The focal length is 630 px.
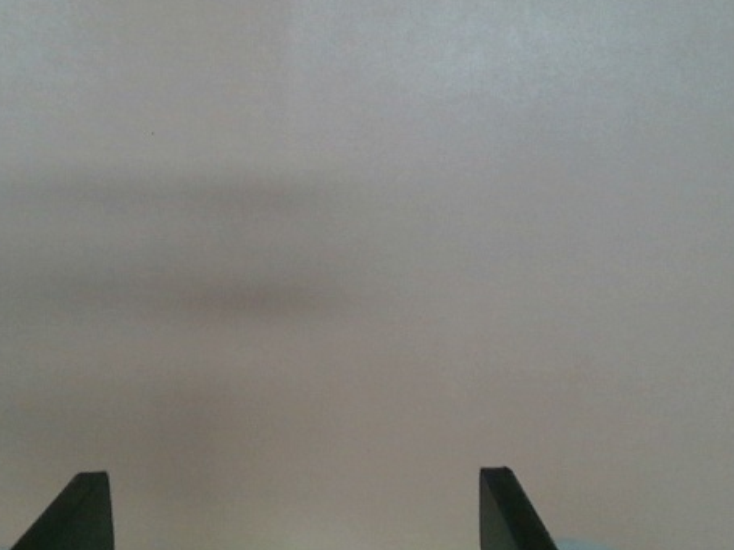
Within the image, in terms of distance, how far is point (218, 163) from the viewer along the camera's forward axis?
585mm

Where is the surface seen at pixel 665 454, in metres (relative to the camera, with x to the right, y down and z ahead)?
(0.306, 0.183, 0.658)

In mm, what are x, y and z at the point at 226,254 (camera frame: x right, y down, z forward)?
(-138, -21, 608)

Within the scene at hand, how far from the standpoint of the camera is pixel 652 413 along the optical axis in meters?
0.647

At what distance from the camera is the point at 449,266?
0.609 metres

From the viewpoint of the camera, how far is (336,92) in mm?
566

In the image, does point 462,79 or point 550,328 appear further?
point 550,328

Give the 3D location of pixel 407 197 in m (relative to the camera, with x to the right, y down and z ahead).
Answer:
(0.038, -0.074, 0.591)

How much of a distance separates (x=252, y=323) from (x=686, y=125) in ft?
1.472

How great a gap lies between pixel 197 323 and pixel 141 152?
0.178m

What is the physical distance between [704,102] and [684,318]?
0.672 ft

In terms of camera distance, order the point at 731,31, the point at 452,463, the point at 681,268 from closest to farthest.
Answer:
1. the point at 731,31
2. the point at 681,268
3. the point at 452,463

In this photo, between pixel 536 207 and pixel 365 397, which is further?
pixel 365 397

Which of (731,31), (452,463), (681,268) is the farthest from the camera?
(452,463)

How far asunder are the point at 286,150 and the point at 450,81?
164 mm

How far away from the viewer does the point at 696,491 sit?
2.195 feet

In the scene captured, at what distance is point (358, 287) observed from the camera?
61.6 centimetres

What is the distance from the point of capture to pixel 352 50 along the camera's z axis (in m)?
0.556

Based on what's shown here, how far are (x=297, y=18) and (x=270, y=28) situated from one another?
26 mm

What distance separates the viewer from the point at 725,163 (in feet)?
1.900

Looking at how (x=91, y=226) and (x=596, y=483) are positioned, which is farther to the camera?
(x=596, y=483)

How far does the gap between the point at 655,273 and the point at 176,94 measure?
0.485m

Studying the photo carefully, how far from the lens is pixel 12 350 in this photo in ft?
2.097
